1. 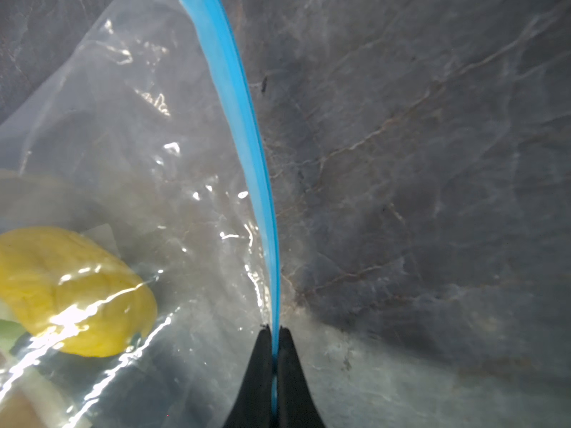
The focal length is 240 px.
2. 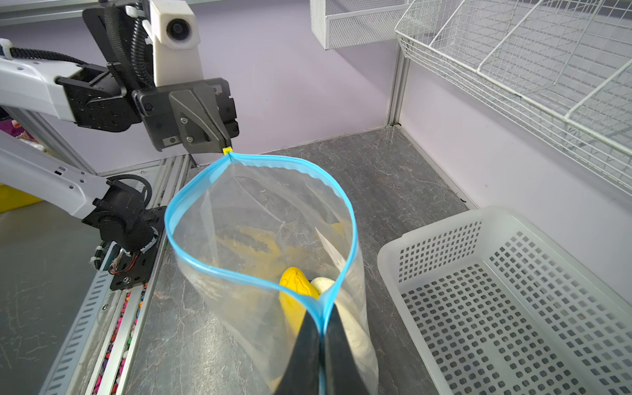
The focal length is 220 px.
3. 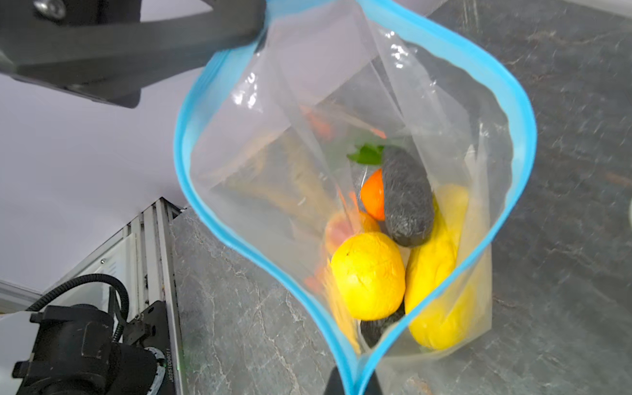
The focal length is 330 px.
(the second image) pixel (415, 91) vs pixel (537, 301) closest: pixel (537, 301)
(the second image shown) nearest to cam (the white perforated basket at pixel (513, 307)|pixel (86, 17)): pixel (86, 17)
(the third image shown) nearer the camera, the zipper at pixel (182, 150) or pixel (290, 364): zipper at pixel (182, 150)
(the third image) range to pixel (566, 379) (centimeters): 23.9
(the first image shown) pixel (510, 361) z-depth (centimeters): 8.4
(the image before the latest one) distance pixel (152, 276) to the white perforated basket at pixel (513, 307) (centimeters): 67.7
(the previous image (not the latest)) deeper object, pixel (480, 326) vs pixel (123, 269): pixel (123, 269)
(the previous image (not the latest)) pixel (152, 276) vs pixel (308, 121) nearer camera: pixel (152, 276)
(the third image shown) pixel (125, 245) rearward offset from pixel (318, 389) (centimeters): 30.4
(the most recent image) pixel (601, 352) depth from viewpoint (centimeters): 23.6
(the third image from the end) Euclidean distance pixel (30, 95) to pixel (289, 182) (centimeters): 19.6
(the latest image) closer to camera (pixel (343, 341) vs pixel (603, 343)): pixel (343, 341)
